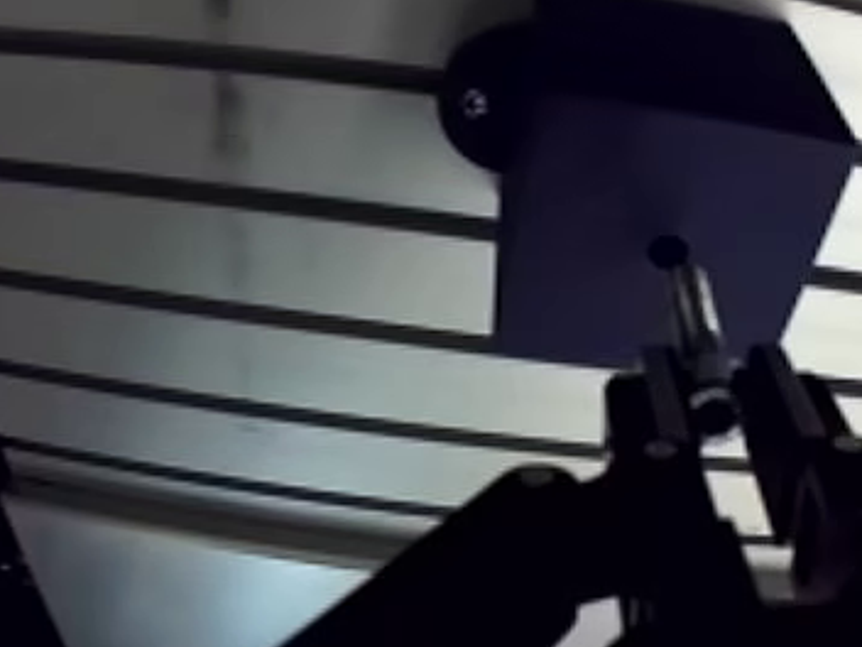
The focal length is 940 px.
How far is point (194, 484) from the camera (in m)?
0.390
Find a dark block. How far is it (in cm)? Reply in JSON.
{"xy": [686, 143], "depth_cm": 20.4}
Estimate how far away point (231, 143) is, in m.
0.282
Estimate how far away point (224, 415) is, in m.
0.360
